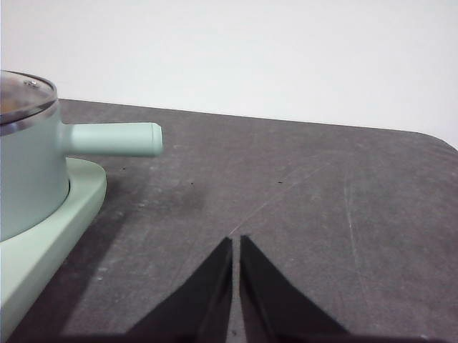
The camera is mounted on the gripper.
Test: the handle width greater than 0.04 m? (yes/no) no
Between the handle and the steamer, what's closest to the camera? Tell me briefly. The steamer is the nearer one.
